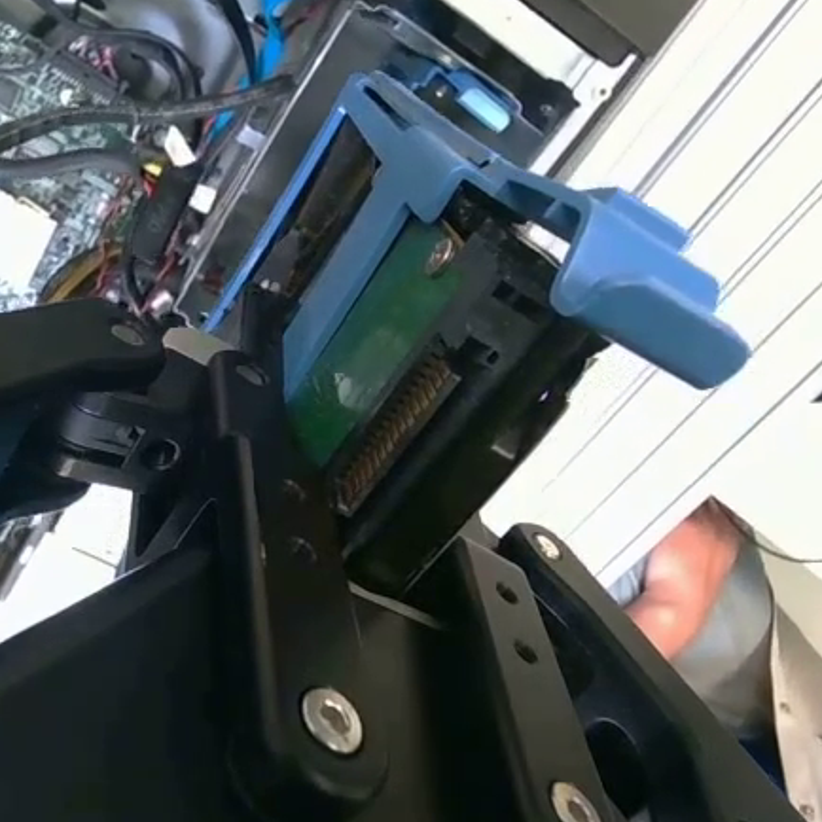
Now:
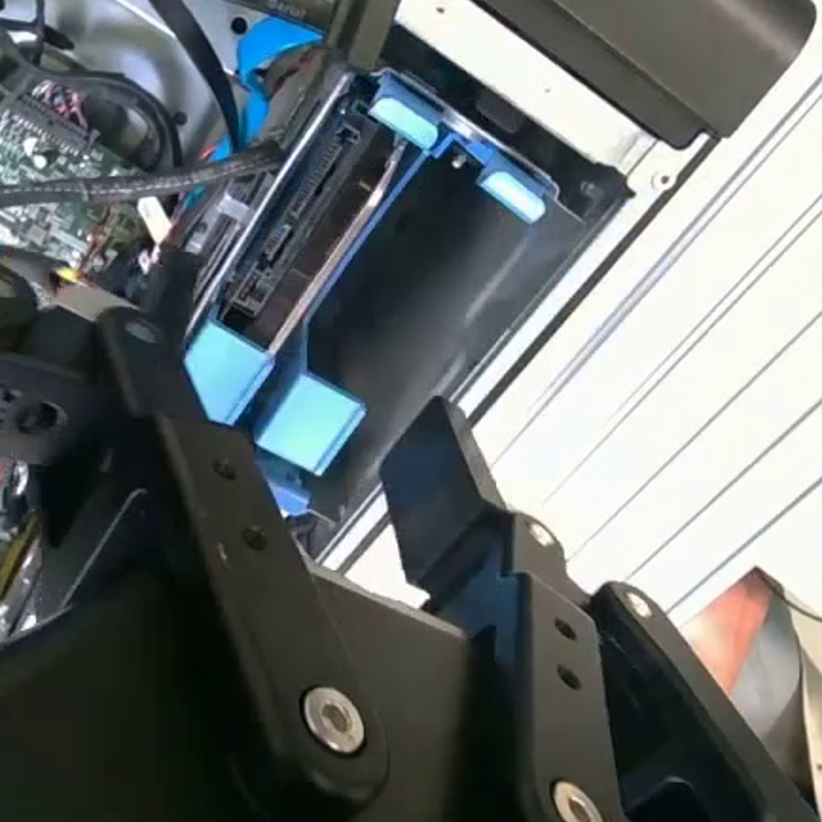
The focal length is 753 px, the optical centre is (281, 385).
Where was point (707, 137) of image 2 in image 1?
[634, 57]
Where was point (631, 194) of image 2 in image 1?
[577, 104]
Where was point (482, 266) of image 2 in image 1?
hidden
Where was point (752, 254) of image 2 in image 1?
[706, 197]
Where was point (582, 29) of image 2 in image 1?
out of view
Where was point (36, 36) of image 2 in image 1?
out of view
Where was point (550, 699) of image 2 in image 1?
on the gripper
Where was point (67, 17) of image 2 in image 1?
out of view
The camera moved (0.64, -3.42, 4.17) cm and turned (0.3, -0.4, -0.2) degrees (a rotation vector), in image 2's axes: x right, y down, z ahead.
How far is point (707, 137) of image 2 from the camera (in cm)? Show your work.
Match in image 1: (634, 57)
Lens distortion: small
With the camera's turn undone = (634, 57) rotated by (-0.3, 0.4, 0.2) degrees = (641, 62)
Disparity in y = 62 - 137 = -75 px
Pixels from centre = 62 - 385 = -323 px
Depth = (focal length × move down - pixels from centre × move ahead) / disparity = (753 × (-3.42) - (-323) × 4.17) / (-75) = (-2575.26 - (-1346.91)) / (-75) = -1228.35 / (-75) = 16.4 cm
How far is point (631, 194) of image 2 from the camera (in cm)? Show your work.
Match in image 1: (577, 104)
Lens distortion: small
With the camera's turn undone = (577, 104) rotated by (-0.3, 0.4, 0.2) degrees = (583, 109)
Disparity in y = 109 - 194 = -85 px
Pixels from centre = 109 - 385 = -276 px
Depth = (focal length × move down - pixels from centre × move ahead) / disparity = (753 × (-3.42) - (-276) × 4.17) / (-85) = (-2575.26 - (-1150.92)) / (-85) = -1424.34 / (-85) = 16.8 cm
